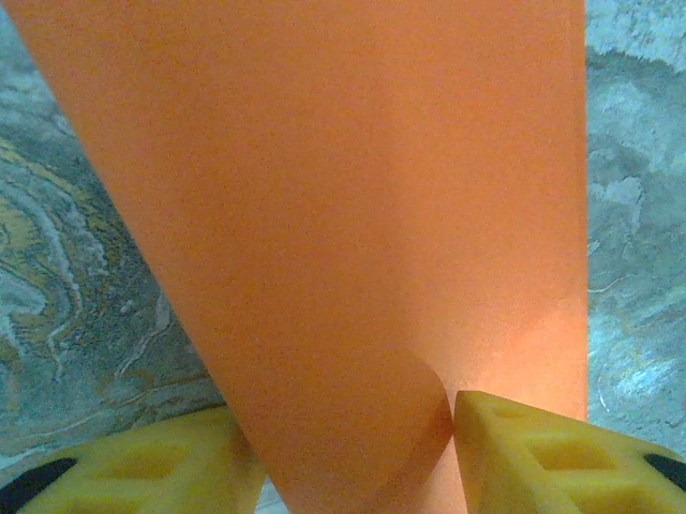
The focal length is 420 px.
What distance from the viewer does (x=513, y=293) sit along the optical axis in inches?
3.88

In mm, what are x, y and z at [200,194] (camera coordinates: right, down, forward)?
(-23, -10, 65)

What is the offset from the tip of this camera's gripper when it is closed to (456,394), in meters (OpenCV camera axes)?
(0.024, -0.003, 0.005)

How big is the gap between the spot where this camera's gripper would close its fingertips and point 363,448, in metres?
0.007

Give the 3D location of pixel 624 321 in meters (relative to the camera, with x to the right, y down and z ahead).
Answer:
(0.081, 0.019, 0.123)

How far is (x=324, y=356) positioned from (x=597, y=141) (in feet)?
0.255

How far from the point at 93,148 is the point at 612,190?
110 mm

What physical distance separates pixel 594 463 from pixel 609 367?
0.075 metres

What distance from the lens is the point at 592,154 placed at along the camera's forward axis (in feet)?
0.314

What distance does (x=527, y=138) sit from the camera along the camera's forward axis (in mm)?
86

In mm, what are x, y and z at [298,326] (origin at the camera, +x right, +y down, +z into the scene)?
(-9, 12, 77)

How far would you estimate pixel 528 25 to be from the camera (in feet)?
0.253

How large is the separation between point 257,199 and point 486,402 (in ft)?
0.192

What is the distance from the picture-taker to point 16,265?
0.064m

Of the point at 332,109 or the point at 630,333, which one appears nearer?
the point at 332,109

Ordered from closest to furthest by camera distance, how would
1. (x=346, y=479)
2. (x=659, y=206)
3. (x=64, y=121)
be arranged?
(x=64, y=121), (x=346, y=479), (x=659, y=206)

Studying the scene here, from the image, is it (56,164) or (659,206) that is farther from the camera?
(659,206)

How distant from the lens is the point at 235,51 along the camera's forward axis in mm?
61

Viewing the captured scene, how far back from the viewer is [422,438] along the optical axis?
0.313ft

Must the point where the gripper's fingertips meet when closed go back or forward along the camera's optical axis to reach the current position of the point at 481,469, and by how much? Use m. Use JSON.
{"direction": "back", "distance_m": 0.017}

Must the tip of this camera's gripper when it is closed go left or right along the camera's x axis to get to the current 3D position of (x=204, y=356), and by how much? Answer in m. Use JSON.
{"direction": "left", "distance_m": 0.027}

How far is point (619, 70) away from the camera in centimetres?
9.0

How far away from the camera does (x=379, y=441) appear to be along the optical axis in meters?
0.090

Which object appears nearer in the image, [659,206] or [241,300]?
[241,300]

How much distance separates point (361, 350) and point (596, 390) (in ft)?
0.301

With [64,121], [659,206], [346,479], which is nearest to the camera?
[64,121]
